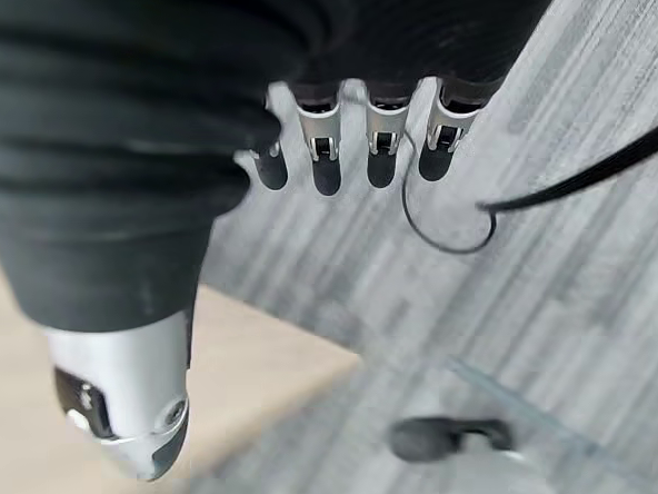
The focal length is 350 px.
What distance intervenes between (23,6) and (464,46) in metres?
0.076

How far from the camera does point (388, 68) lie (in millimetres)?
81

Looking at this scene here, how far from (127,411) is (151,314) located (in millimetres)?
27

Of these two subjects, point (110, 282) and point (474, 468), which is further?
point (474, 468)

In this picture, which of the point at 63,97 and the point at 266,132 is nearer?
the point at 63,97

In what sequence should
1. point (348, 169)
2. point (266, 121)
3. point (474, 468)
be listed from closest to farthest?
point (266, 121) → point (474, 468) → point (348, 169)

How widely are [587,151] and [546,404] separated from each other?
13.56 inches

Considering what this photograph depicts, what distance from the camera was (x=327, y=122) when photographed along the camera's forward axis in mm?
142

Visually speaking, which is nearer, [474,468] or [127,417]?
[127,417]

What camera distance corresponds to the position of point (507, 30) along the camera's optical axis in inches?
3.01

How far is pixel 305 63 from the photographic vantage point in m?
0.063

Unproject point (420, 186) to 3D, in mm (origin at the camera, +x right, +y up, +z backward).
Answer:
(143, 94, -563)

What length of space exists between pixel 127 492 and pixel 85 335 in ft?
0.349

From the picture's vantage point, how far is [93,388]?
0.065 m

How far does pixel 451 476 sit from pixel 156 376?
1.708 ft

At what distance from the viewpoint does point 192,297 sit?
70mm

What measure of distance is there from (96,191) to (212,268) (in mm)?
642

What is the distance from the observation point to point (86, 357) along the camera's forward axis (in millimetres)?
60

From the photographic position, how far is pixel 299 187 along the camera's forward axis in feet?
2.088

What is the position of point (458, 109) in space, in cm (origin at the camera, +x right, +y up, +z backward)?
(4.6, 4.9, -13.1)

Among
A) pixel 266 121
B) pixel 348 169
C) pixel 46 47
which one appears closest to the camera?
pixel 46 47

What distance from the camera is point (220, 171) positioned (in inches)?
2.33

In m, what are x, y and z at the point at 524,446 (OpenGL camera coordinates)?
(0.256, -0.263, -0.463)
